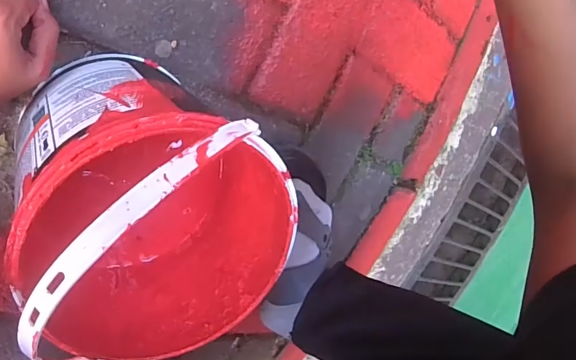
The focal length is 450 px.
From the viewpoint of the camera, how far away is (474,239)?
1.045 metres

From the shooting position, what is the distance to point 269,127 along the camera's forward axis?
1.579 feet

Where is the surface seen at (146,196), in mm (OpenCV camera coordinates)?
(-58, 7, 178)

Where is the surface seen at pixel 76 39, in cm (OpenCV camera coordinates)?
(-17.2, -11.8, 32.8)

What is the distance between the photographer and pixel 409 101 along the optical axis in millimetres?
607

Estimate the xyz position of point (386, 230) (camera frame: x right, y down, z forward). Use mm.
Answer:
(164, 82, 723)

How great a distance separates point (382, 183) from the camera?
2.142 feet

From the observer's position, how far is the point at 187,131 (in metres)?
0.221

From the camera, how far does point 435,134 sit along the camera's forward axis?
0.681 metres

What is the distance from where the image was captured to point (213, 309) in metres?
0.326

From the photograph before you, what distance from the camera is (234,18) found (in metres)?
0.396

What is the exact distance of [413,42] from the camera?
0.558 m
